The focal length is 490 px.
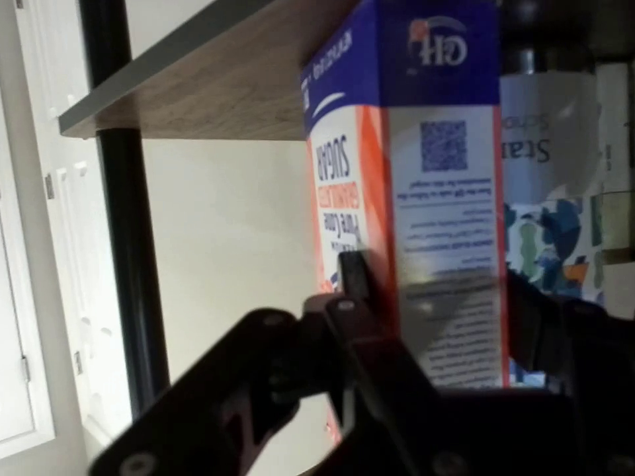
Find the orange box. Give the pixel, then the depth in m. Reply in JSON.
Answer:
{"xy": [447, 198], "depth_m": 0.133}

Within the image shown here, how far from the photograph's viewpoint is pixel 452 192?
133 millimetres

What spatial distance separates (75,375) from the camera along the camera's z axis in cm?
216.2

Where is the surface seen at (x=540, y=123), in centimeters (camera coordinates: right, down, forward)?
(8.7, -4.5, 18.6)

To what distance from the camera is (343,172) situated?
16.1 cm

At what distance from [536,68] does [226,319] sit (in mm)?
954

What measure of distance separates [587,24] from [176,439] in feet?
0.622

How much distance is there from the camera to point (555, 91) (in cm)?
18.6

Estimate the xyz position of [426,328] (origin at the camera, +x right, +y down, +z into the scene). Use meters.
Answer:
(0.031, 0.026, 0.136)

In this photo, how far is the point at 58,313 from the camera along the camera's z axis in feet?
6.995

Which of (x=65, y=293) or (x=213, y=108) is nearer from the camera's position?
(x=213, y=108)

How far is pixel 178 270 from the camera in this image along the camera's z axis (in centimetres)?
120.8

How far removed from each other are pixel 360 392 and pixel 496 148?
8.0 centimetres

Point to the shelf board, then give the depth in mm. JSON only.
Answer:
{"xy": [227, 98], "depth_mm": 264}

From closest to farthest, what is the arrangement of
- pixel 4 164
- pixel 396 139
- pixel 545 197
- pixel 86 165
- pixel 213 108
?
pixel 396 139 < pixel 545 197 < pixel 213 108 < pixel 86 165 < pixel 4 164

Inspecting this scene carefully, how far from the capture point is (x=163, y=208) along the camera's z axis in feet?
4.011

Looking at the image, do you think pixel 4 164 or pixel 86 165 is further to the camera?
pixel 4 164

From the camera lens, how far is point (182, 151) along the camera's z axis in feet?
3.619

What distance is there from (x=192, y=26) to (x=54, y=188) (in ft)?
6.777
